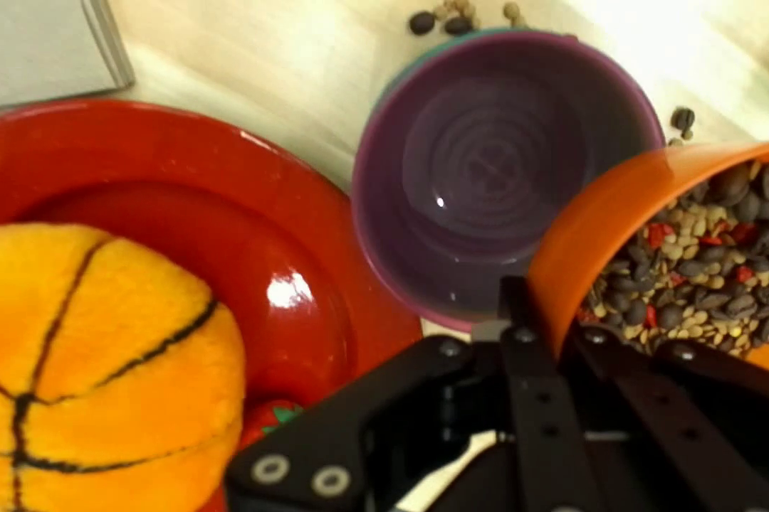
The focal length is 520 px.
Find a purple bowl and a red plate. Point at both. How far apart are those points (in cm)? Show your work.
Purple bowl: pixel (495, 163), depth ≈ 24.1 cm
Red plate: pixel (288, 249), depth ≈ 26.0 cm
Difference across the image ≈ 10.8 cm
Depth difference = 26.0 - 24.1 = 1.9 cm
Distance = √(difference across the image² + depth difference²) = √(10.8² + 1.9²) = 11.0 cm
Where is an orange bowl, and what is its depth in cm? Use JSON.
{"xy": [601, 220], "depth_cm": 13.6}
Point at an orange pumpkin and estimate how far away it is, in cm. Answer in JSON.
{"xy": [124, 370], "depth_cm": 18.5}
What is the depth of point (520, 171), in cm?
24.3
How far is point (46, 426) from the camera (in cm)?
17.7
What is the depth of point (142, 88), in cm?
22.6
